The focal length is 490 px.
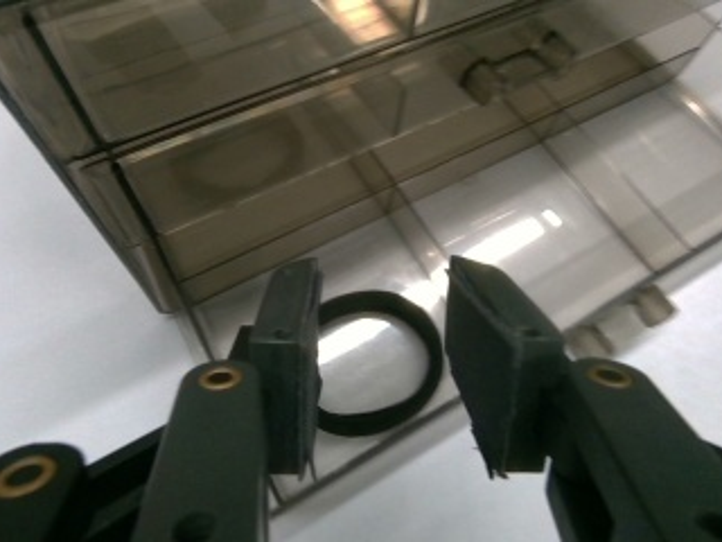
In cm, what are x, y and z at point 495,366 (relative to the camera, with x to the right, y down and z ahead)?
(2.1, 1.5, 8.0)

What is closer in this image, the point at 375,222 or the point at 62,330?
the point at 62,330

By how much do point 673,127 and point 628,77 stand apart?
3.3 cm

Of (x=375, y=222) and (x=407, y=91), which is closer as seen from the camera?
(x=407, y=91)

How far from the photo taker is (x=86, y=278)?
0.510 ft

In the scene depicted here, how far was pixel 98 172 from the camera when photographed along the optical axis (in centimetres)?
9.4

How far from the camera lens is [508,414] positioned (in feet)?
0.249

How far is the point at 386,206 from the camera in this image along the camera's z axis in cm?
17.1

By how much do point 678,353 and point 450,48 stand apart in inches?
4.80

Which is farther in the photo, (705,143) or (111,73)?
(705,143)

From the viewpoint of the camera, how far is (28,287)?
152 mm

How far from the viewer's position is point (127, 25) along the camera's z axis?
76mm

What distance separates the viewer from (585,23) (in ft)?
0.483

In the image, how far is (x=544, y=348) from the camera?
2.95 inches

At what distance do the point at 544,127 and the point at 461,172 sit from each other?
0.038m

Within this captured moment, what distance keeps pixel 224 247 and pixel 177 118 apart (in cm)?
5.0

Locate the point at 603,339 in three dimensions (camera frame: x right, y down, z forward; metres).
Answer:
(0.069, 0.020, 0.143)
